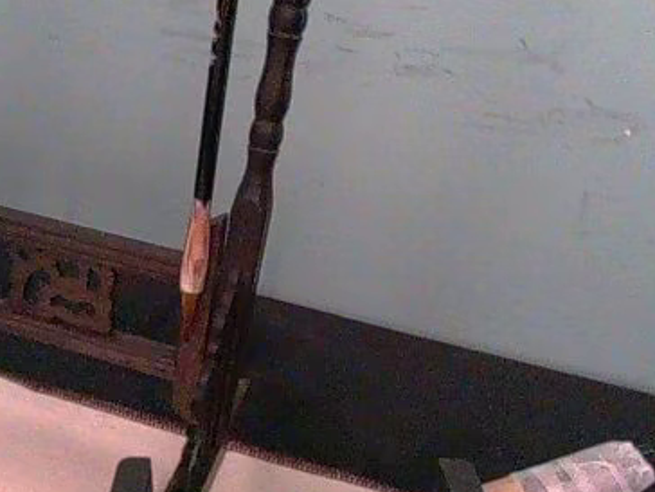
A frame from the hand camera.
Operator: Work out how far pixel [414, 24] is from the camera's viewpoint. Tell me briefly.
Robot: The z-distance from the camera to pixel [414, 24] is 40.0 cm.
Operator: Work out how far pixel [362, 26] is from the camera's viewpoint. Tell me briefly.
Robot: The z-distance from the camera to pixel [362, 26] is 40.5 cm.
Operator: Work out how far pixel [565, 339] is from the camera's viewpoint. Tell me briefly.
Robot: The z-distance from the camera to pixel [565, 339] is 46.1 cm.
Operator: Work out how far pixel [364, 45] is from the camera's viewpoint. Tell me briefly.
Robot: The z-distance from the camera to pixel [364, 45] is 41.0 cm.
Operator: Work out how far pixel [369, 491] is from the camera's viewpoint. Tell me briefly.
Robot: The z-distance from the camera to pixel [369, 491] is 32.8 cm.
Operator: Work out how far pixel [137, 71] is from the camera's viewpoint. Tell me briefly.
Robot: The z-distance from the camera to pixel [137, 71] is 43.8 cm.
